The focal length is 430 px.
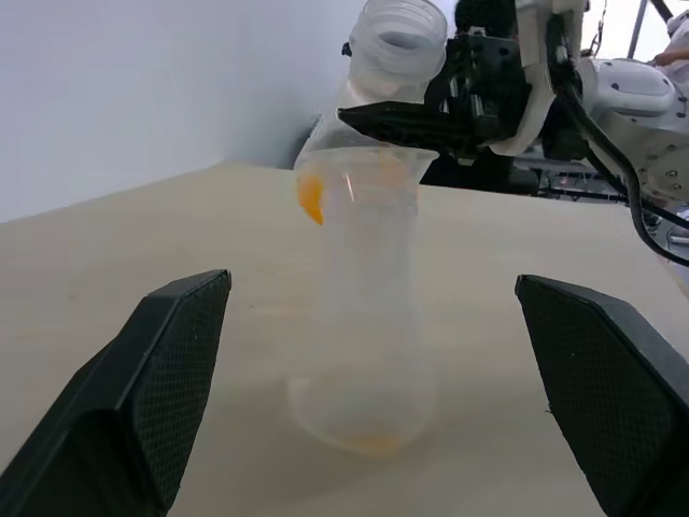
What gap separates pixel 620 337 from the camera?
0.07 metres

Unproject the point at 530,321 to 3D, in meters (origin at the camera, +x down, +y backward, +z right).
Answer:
(0.014, -0.097, 0.043)

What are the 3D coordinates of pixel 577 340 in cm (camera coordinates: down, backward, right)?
(1.5, -7.7, 4.3)

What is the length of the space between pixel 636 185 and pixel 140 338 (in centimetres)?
25.7

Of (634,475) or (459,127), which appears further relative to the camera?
(459,127)

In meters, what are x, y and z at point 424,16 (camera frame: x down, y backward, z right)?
(-0.120, -0.208, 0.040)

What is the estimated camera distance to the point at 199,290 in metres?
0.08

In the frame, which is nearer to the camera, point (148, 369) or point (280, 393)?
point (148, 369)

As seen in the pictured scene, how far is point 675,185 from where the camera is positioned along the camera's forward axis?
261 millimetres

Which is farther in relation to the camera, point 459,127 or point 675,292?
point 675,292

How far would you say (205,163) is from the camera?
32.46 inches

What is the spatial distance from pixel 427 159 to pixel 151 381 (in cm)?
20.9

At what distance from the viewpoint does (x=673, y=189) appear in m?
0.26

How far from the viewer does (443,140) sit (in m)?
0.23

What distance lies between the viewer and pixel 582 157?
257 millimetres

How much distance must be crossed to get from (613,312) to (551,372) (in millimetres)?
20

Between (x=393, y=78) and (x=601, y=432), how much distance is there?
0.637 ft

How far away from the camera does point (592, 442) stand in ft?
0.24

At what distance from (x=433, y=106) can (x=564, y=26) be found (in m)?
0.07

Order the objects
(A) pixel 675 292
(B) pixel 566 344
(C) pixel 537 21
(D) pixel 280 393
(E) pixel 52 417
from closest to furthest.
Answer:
1. (E) pixel 52 417
2. (B) pixel 566 344
3. (C) pixel 537 21
4. (D) pixel 280 393
5. (A) pixel 675 292

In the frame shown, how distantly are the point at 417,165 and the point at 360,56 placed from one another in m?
0.07

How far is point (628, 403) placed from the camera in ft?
0.21

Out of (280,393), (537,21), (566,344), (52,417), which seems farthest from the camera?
(280,393)
